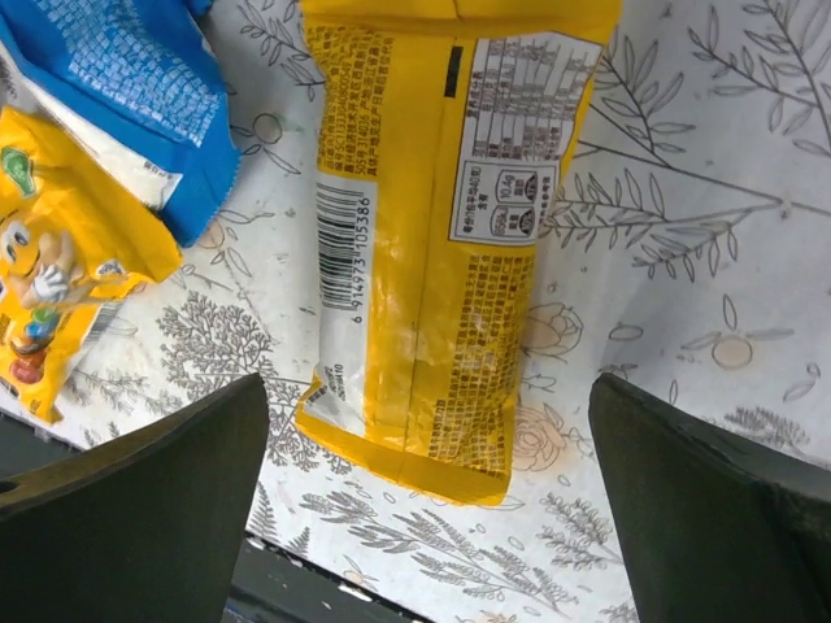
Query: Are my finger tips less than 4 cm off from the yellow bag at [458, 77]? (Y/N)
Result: N
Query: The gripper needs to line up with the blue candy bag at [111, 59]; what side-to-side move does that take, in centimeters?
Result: 7.0 cm left
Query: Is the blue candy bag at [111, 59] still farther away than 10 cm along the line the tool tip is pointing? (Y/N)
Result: N
